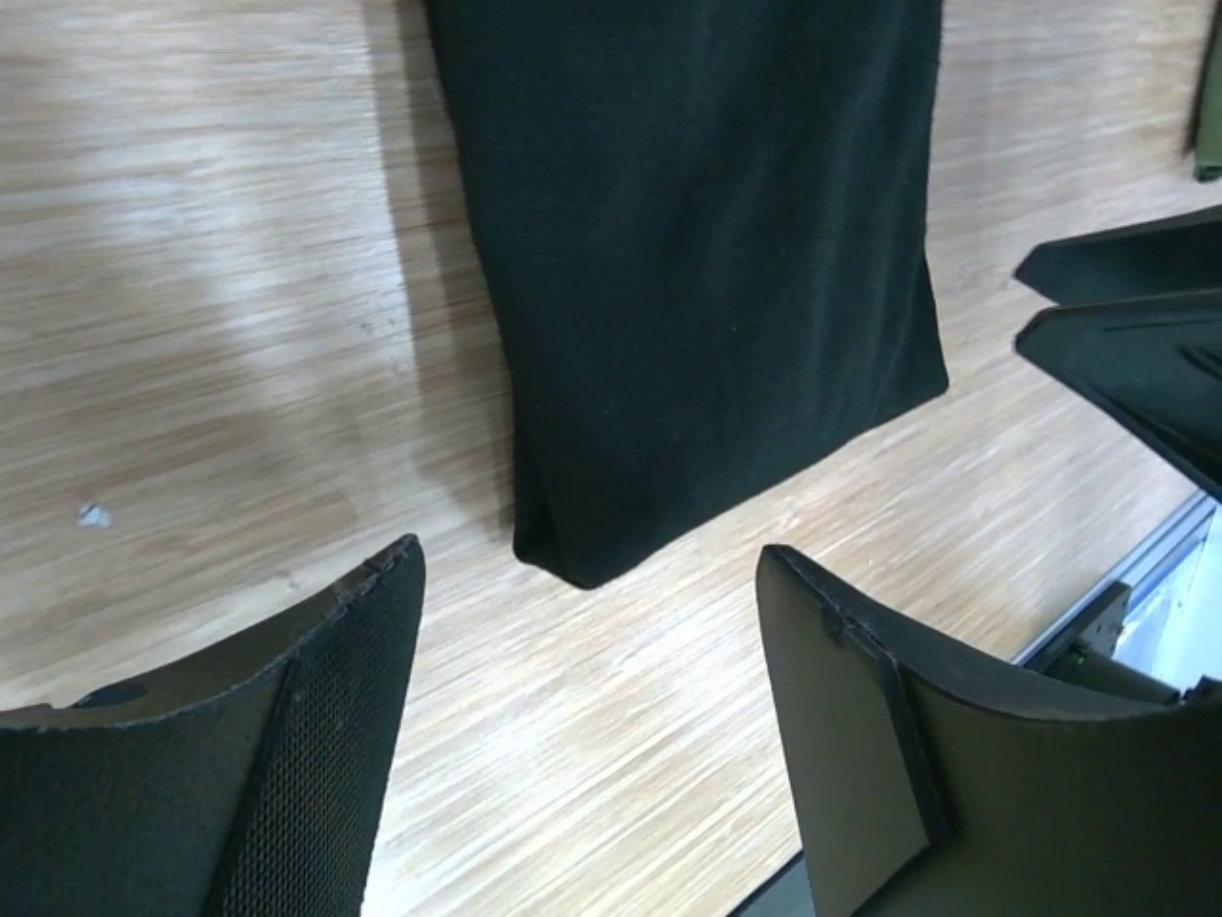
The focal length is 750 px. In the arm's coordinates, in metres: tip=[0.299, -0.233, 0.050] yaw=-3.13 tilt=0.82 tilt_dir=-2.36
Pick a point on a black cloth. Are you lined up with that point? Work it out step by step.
Black cloth: at (694, 172)
Spot straight below the gripper: (507, 501)
Error right in the picture ~ 0.045 m
Error up in the picture ~ 0.072 m
Picture right, in the arm's axes = (cos(yaw), sin(yaw)) = (cos(-3.13), sin(-3.13)) = (-1.000, -0.012)
Picture up, in the arm's axes = (-sin(yaw), cos(yaw)) = (0.012, -1.000)
Move = error right * picture right + error up * picture up = 0.045 * (-1.000, -0.012) + 0.072 * (0.012, -1.000) = (-0.044, -0.073) m
New position = tip + move = (0.299, -0.233) + (-0.044, -0.073) = (0.255, -0.306) m
Length of the move = sqrt((-0.044)**2 + (-0.073)**2) = 0.085 m
Lined up (within 0.02 m)? 0.085 >= 0.02, so no
